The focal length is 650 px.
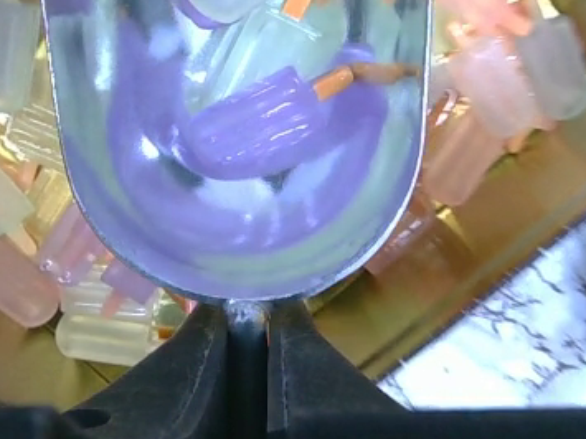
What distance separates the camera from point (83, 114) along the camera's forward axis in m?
0.107

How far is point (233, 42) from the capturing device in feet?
0.357

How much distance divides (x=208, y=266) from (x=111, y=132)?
0.028 m

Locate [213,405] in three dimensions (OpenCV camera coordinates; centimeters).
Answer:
(-1.0, 2.3, 8.1)

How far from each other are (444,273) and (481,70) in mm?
54

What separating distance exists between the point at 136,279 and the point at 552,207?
0.109 metres

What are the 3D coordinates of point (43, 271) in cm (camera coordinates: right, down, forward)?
(-6.9, 1.4, 17.7)

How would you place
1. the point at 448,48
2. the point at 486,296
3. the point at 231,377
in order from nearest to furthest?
the point at 231,377 → the point at 486,296 → the point at 448,48

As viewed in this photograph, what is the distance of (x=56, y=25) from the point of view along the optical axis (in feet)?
0.340

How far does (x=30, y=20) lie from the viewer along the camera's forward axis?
15.4cm

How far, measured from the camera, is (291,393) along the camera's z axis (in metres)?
0.083

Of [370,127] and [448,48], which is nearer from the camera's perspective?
[370,127]

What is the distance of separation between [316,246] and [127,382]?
0.132 ft

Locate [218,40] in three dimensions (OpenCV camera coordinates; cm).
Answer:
(-1.3, -3.0, 10.9)

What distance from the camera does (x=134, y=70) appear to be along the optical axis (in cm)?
10.8

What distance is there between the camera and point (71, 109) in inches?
4.19

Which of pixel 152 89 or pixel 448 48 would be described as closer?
pixel 152 89

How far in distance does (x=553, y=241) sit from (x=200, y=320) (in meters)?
0.079

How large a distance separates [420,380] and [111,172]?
0.141 metres

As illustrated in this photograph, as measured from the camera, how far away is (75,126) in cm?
10.7

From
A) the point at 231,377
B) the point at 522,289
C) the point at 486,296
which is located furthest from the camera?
the point at 522,289

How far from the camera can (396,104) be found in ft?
0.366

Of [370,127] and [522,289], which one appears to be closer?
[370,127]
